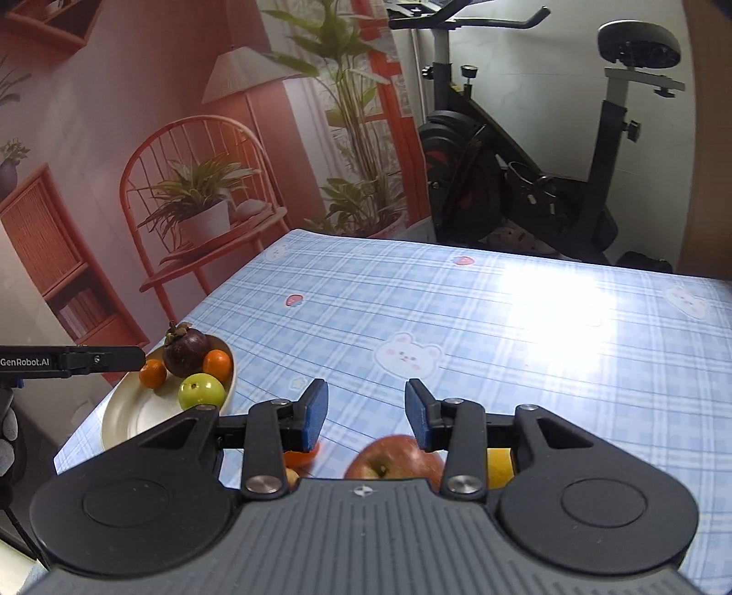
From the viewpoint, pixel (287, 147) is farther than pixel (353, 392) by approximately 21.4 inches.
Of the two, pixel (271, 464) and pixel (579, 97), the farther is pixel (579, 97).
Comparing pixel (152, 311) and pixel (437, 417), the more distant object is pixel (152, 311).
Judging by eye, pixel (108, 146) is 23.0 inches from the camera.
From pixel (579, 97) to pixel (287, 147) it is 36.2 inches.
Pixel (108, 146) and pixel (353, 392) sit about 31.3 inches from each other.
